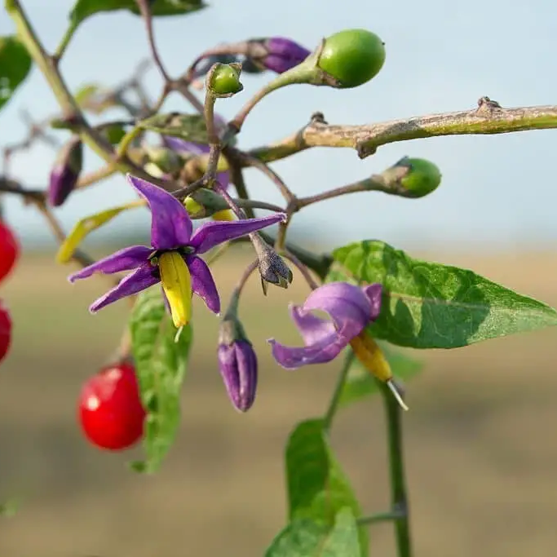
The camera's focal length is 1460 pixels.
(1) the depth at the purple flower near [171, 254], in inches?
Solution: 4.4 in
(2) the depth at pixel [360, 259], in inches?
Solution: 5.1 in
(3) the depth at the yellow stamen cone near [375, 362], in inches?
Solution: 5.0 in
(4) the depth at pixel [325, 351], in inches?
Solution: 4.9 in
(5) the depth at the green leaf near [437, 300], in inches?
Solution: 4.8 in
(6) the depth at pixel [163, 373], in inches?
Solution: 6.0 in
